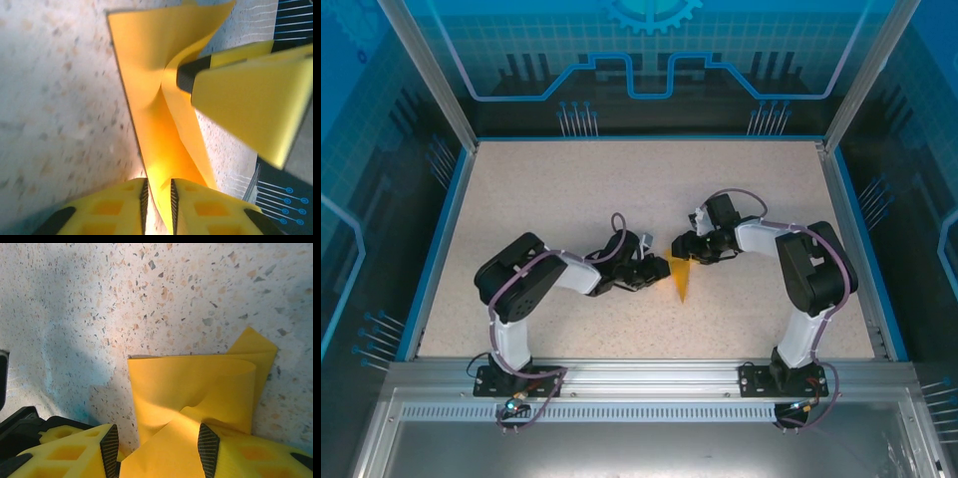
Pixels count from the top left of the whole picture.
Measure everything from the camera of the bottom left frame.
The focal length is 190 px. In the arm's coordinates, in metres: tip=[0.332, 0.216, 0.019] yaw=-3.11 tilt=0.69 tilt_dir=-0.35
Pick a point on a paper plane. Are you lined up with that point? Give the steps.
Paper plane: at (190, 385)
Where the gripper would land if it went straight down: (173, 423)
Gap right in the image: about 0.010 m
Gap up in the image: about 0.024 m
Image right, in the arm's axes = (cos(yaw), sin(yaw)) = (cos(-3.11), sin(-3.11)) = (-1.000, -0.032)
Image up, in the arm's axes = (-sin(yaw), cos(yaw)) = (0.032, -1.000)
Move = gap right * image right + gap up * image up = 0.010 * (-1.000, -0.032) + 0.024 * (0.032, -1.000) = (-0.009, -0.024) m
New position = tip + move = (0.332, 0.216) + (-0.009, -0.024) = (0.323, 0.192) m
Length of the move = sqrt((-0.009)^2 + (-0.024)^2) = 0.026 m
Lined up (within 0.02 m)? 0.026 >= 0.02, so no
